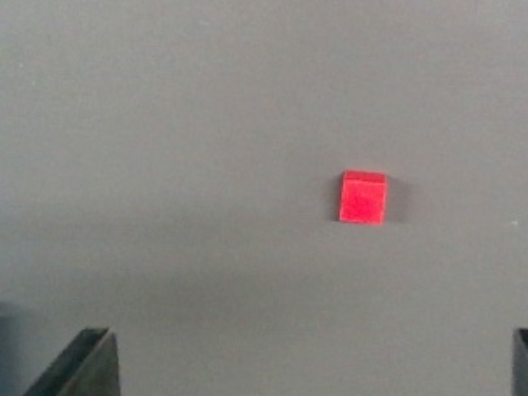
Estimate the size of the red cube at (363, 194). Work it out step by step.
True span ≈ 4.4 cm
Edges: (361, 222), (366, 171)
Span in the image = √((366 − 361)² + (222 − 171)²) = 51 px
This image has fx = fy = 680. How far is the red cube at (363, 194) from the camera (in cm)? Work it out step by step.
Depth = focal length × true span / span in the image = 680 × 4.4 / 51 = 58.7 cm
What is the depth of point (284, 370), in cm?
61.5
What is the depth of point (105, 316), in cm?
61.2
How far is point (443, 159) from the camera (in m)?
0.59
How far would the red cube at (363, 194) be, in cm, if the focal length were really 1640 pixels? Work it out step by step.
Depth = focal length × true span / span in the image = 1640 × 4.4 / 51 = 141.5 cm
